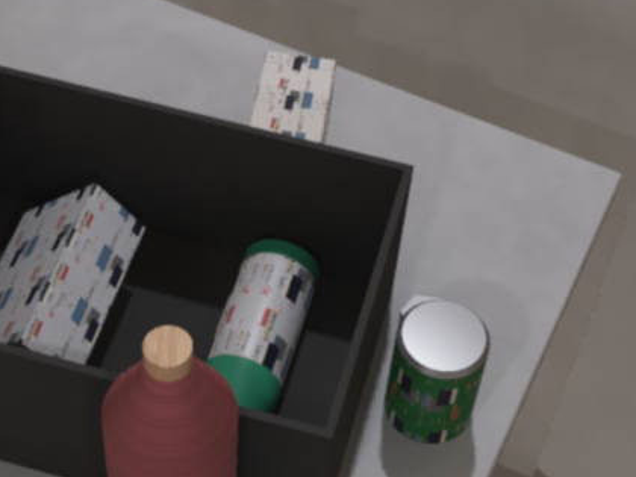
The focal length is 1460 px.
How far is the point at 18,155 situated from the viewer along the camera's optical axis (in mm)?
1287

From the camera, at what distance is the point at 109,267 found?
120.2 centimetres

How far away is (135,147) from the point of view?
123.5 centimetres

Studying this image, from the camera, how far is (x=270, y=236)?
1.282m

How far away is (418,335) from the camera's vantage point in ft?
3.750

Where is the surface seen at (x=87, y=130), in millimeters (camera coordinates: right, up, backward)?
(-195, 91, -1235)

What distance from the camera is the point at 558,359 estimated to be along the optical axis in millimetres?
1940

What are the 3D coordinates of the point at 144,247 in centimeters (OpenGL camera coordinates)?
(-15.6, -0.8, -131.2)

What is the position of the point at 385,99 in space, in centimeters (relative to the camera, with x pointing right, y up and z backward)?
(6.7, 13.8, -144.5)

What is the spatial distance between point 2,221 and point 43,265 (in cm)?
16.2

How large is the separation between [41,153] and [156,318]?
0.579 feet

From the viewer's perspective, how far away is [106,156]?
1.255 metres

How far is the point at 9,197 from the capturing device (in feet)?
4.388

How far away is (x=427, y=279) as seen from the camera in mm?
1313
